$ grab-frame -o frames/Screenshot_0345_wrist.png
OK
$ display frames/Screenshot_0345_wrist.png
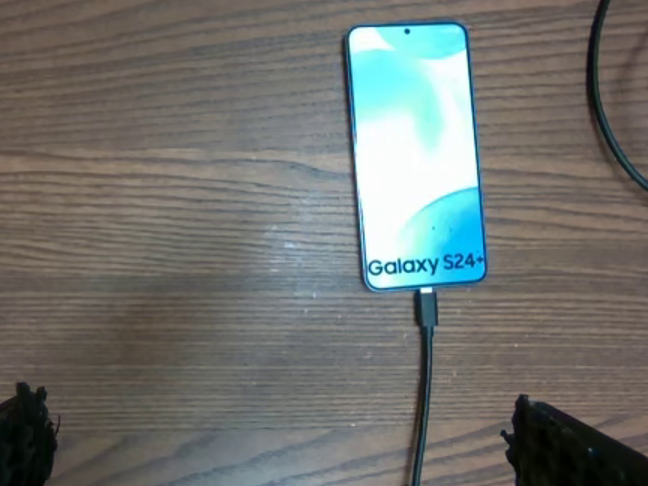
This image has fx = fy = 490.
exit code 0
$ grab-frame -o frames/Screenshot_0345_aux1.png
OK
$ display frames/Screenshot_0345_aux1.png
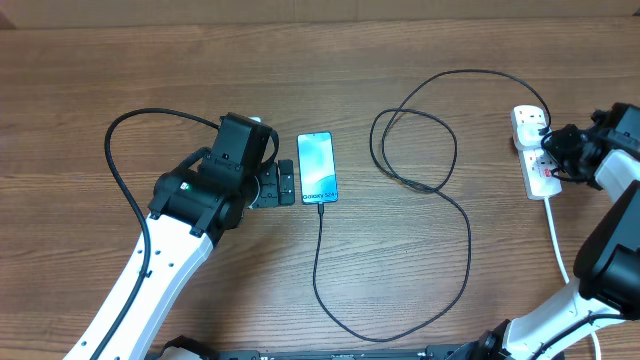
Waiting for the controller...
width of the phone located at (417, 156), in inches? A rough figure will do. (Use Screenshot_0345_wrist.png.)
For the phone located at (417, 156), the width is 3 in.
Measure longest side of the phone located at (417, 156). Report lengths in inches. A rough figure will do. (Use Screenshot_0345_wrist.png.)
Taking its longest dimension, the phone located at (417, 156) measures about 6 in.
